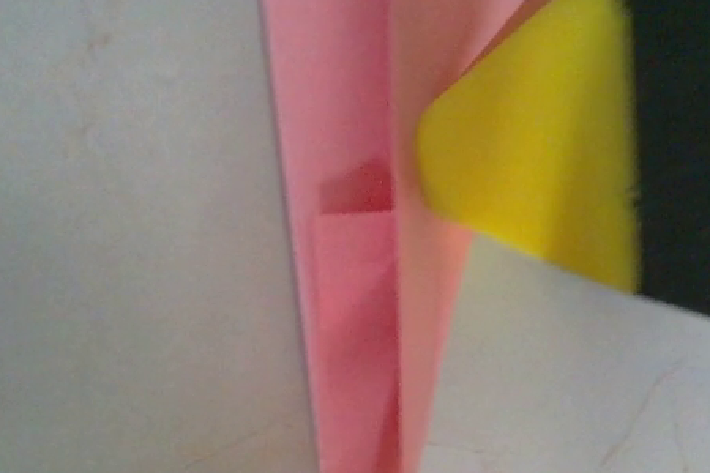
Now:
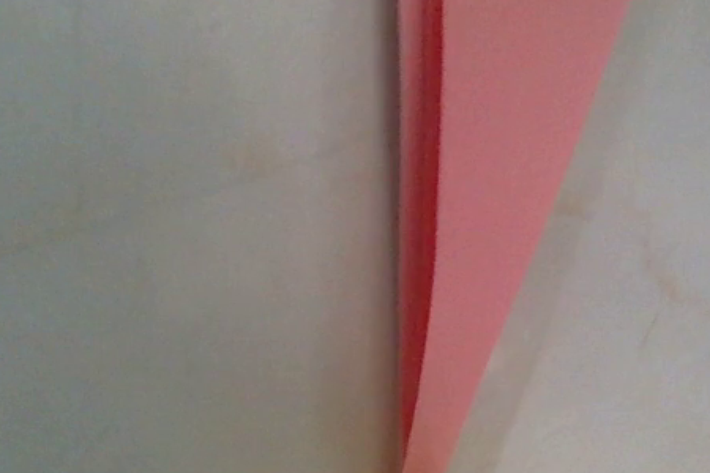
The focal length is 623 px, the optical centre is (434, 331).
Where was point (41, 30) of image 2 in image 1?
[69, 407]
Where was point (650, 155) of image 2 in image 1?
[477, 396]
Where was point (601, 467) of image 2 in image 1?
out of view
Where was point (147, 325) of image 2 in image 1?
out of view
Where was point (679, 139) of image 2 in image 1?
[497, 381]
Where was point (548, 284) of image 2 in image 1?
out of view
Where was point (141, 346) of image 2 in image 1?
out of view
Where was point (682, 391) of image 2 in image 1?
out of view
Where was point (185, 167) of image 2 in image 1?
[157, 471]
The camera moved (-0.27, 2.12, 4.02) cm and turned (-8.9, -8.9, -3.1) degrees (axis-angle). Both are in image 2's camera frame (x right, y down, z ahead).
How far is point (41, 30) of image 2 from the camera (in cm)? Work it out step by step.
Same point in image 1: (69, 407)
Lens distortion: small
Corrected for the turn = (69, 407) rotated by (8.9, 8.9, 3.1) degrees = (190, 292)
Disparity in y = 292 - 30 = 262 px
Pixels from centre = 292 - 331 = -39 px
Depth = (focal length * move down - pixels from centre * move ahead) / disparity = (623 * 2.12 - (-39) * 4.02) / 262 = (1320.76 - (-156.78)) / 262 = 1477.54 / 262 = 5.6 cm
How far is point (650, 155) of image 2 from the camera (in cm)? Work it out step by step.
Same point in image 1: (477, 396)
Lens distortion: small
Corrected for the turn = (477, 396) rotated by (8.9, 8.9, 3.1) degrees = (575, 304)
Disparity in y = 304 - 155 = 149 px
Pixels from centre = 304 - 331 = -27 px
Depth = (focal length * move down - pixels from centre * move ahead) / disparity = (623 * 2.12 - (-27) * 4.02) / 149 = (1320.76 - (-108.54)) / 149 = 1429.3 / 149 = 9.6 cm
